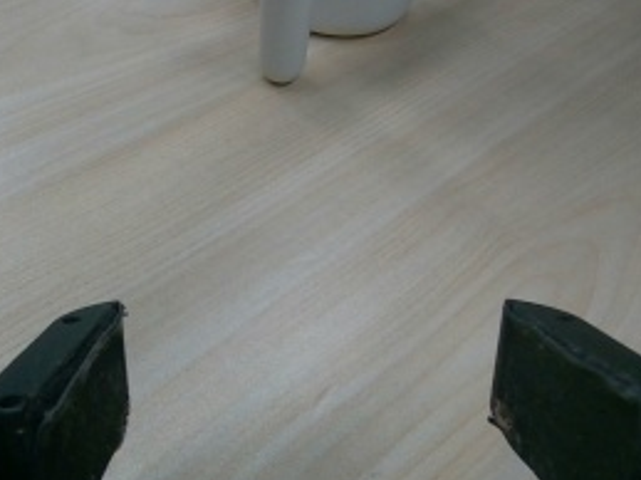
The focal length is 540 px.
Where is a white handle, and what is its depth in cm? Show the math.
Pixel: (278, 58)
Endpoints: (261, 40), (308, 40)
Apparent size = 308 - 261 = 47 px
Physical size ≈ 1.7 cm
Distance from the camera = focal length * physical size / apparent size = 540 * 1.7 / 47 = 19.5 cm
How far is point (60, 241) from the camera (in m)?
0.160
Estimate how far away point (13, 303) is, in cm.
14.7
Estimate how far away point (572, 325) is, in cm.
8.2
